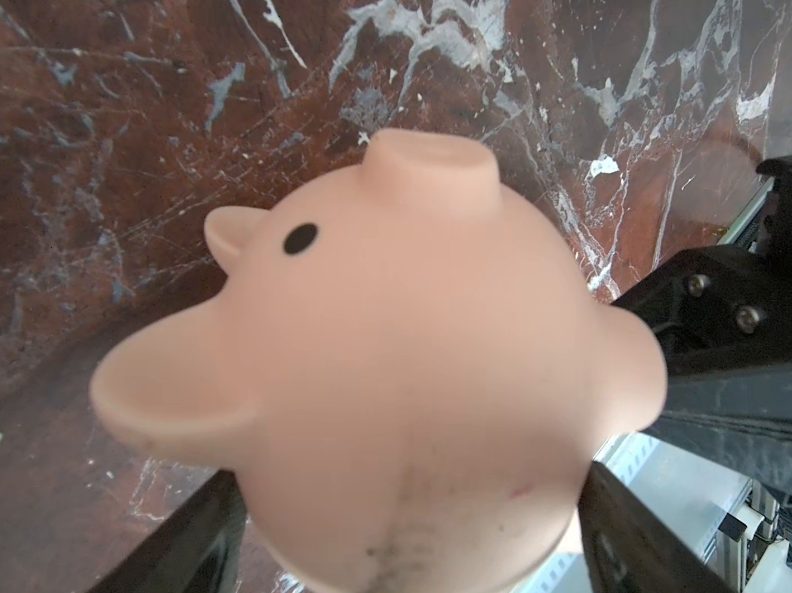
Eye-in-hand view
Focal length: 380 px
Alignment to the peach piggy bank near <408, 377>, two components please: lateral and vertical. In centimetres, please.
0.1 cm to the left, 4.5 cm up

